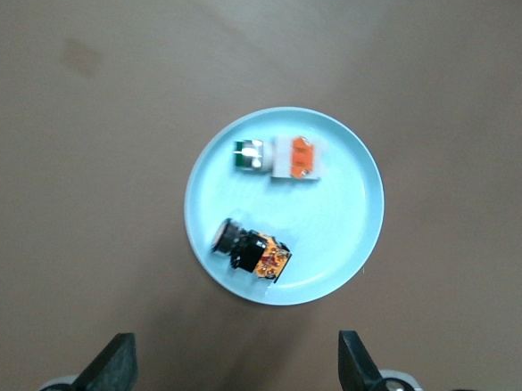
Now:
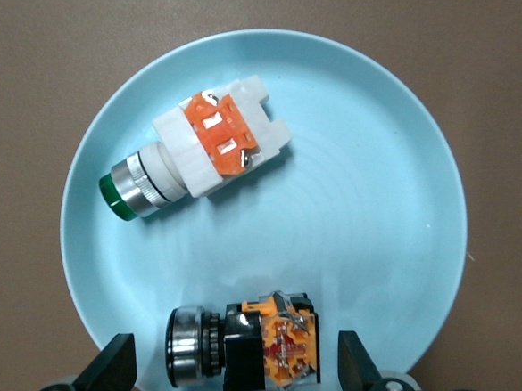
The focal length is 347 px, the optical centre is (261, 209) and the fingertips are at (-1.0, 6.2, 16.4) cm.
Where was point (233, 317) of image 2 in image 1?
[254, 236]
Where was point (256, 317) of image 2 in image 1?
[264, 241]
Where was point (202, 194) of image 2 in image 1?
[276, 176]
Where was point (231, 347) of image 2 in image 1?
[249, 248]
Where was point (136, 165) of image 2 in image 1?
[258, 147]
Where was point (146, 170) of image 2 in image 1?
[261, 152]
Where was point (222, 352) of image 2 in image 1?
[243, 248]
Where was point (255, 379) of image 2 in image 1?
[250, 267]
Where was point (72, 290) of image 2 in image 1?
[189, 182]
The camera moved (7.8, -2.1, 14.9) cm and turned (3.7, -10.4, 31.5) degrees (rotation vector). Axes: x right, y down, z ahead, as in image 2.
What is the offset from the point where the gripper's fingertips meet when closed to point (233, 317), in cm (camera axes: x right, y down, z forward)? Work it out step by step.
Match in image 1: (254, 236)
Lens distortion: small
Corrected for the turn = (254, 236) rotated by (-3.7, 10.4, -31.5) degrees = (336, 241)
Shift in x = 336 - 233 = 103 px
Pixels from centre = 336 - 261 = 75 px
Depth = (focal length × move right - pixels from centre × move ahead) / shift = (347 × 7.8 - 75 × 14.9) / 103 = (2706.6 - 1117.5) / 103 = 1589.1 / 103 = 15.4 cm
Right of the camera = (x - centre x) × depth / focal length = (233 - 261) × 15.4 / 347 = -1.2 cm
Down from the camera = (y - centre y) × depth / focal length = (317 - 209) × 15.4 / 347 = 4.8 cm
Offset = (right, down, depth) - fingertips = (-1.2, 4.8, 15.4) - (-1.0, 6.2, 16.4) = (-0.2, -1.4, -1.0) cm
Between the fingers? maybe
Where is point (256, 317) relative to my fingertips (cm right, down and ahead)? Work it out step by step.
Match in image 1: (264, 241)
Lens distortion: small
Corrected for the turn = (264, 241) rotated by (-3.7, 10.4, -31.5) degrees = (348, 240)
Shift in x = 348 - 256 = 92 px
Pixels from centre = 348 - 261 = 87 px
Depth = (focal length × move right - pixels from centre × move ahead) / shift = (347 × 7.8 - 87 × 14.9) / 92 = (2706.6 - 1296.3) / 92 = 1410.3 / 92 = 15.3 cm
Right of the camera = (x - centre x) × depth / focal length = (256 - 261) × 15.3 / 347 = -0.2 cm
Down from the camera = (y - centre y) × depth / focal length = (317 - 209) × 15.3 / 347 = 4.8 cm
Offset = (right, down, depth) - fingertips = (-0.2, 4.8, 15.3) - (-1.0, 6.2, 16.4) = (0.8, -1.4, -1.1) cm
Between the fingers? maybe
